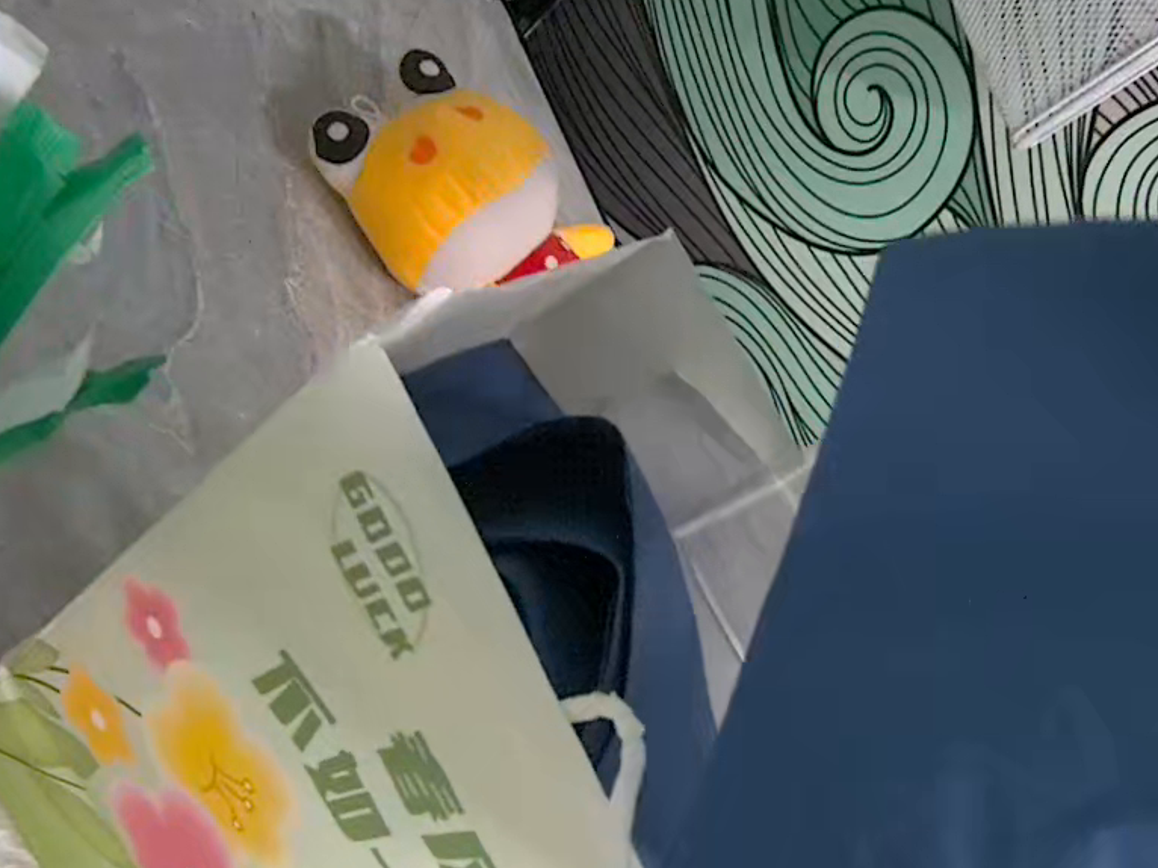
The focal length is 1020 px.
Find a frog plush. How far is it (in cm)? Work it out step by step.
Location: (445, 186)
Opposite edges: (372, 244), (536, 130)
Size in the image = √((536 − 372)² + (244 − 130)²) = 200 px
Actual size ≈ 10.4 cm
Depth = focal length × actual size / size in the image = 1020 × 10.4 / 200 = 53.0 cm
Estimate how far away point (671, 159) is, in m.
0.78
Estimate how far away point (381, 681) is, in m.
0.21
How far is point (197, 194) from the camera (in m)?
0.48
